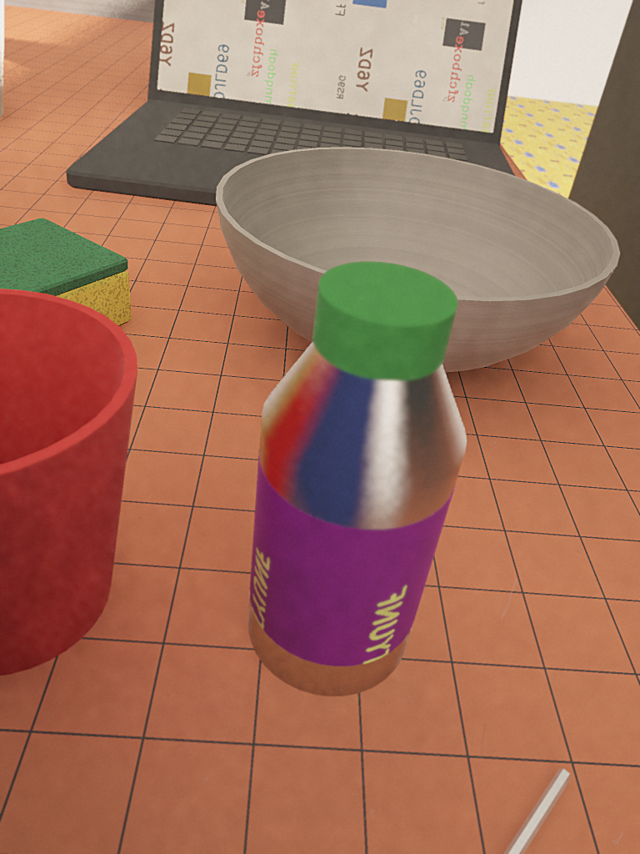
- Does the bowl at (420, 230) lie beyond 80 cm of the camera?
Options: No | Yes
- No
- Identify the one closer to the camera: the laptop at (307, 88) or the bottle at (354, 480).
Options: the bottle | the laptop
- the bottle
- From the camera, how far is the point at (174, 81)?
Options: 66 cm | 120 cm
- 66 cm
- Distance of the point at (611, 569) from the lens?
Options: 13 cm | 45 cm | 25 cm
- 25 cm
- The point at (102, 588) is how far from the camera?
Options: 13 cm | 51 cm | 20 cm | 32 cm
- 20 cm
